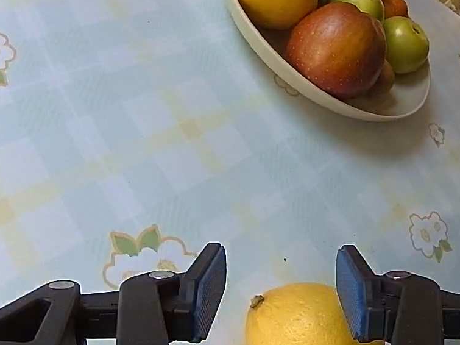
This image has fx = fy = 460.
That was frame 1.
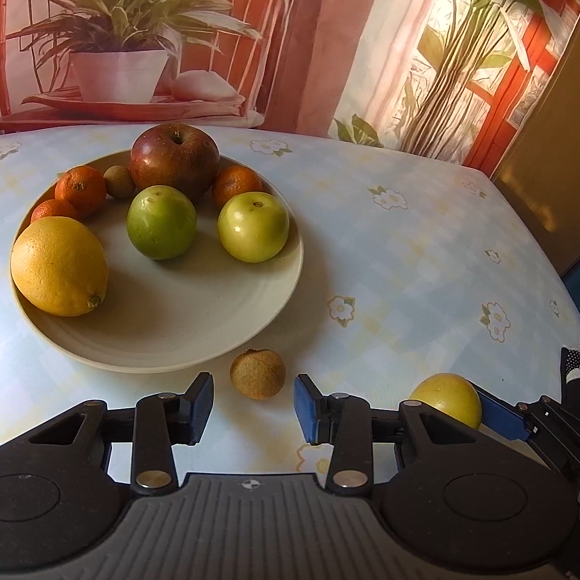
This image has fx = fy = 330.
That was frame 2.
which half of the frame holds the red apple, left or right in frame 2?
Left.
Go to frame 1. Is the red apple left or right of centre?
Right.
